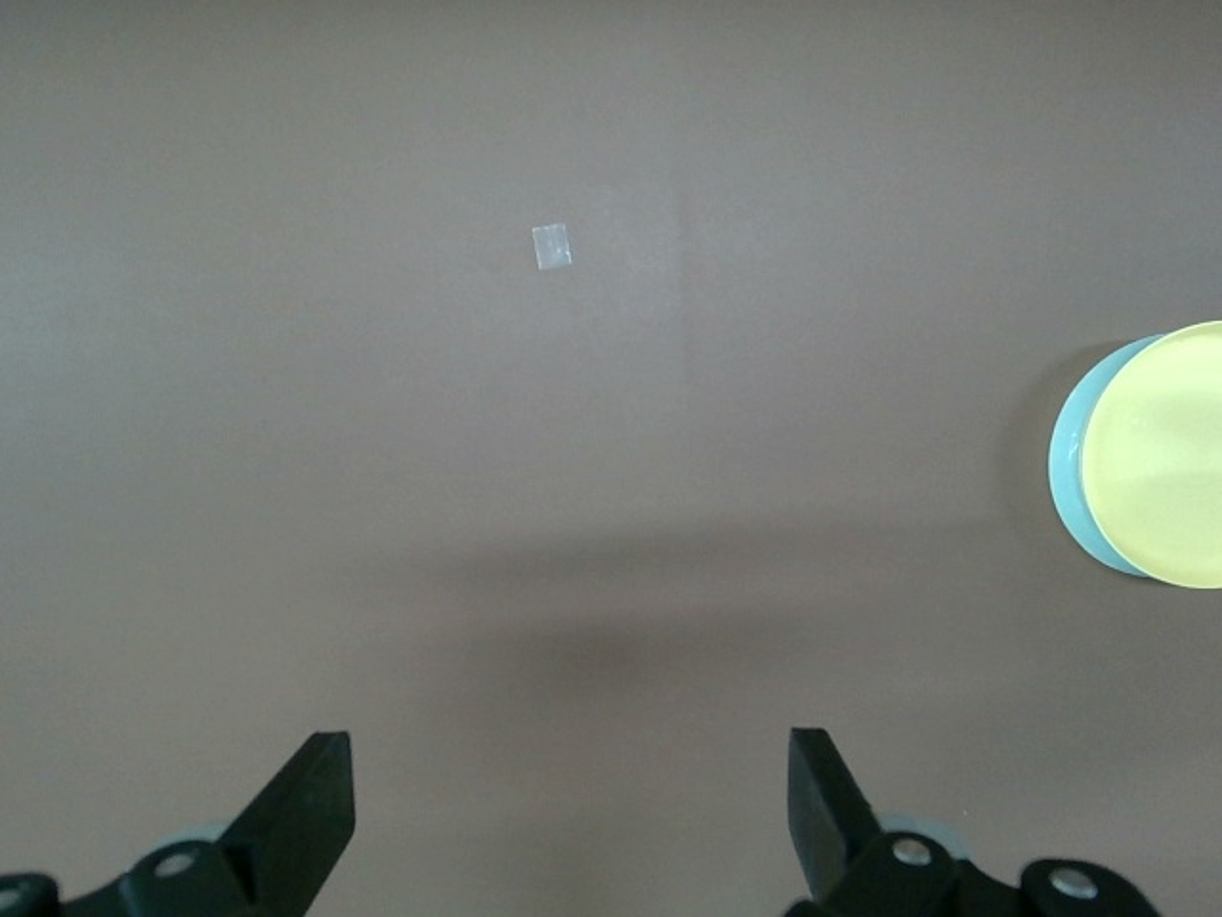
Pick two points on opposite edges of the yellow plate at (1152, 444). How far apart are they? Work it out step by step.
True size ≈ 16.1 cm
Opposite edges: (1151, 346), (1151, 574)
Size in the image = 574 - 346 = 228 px
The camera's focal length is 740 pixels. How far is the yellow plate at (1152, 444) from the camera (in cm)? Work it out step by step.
Depth = focal length · true size / size in the image = 740 · 16.1 / 228 = 52.3 cm
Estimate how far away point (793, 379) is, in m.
0.540
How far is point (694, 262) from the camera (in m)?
0.532
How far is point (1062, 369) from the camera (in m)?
0.535
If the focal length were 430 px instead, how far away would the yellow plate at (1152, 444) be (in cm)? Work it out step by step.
Depth = focal length · true size / size in the image = 430 · 16.1 / 228 = 30.4 cm
